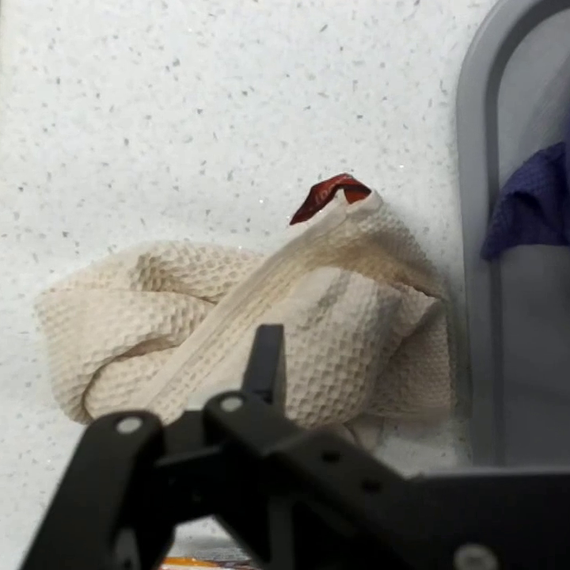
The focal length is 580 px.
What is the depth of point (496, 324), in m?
0.284
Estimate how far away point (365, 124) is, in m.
0.258
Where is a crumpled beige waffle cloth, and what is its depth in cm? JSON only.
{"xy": [327, 340], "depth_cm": 21.2}
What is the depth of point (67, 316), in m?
0.247
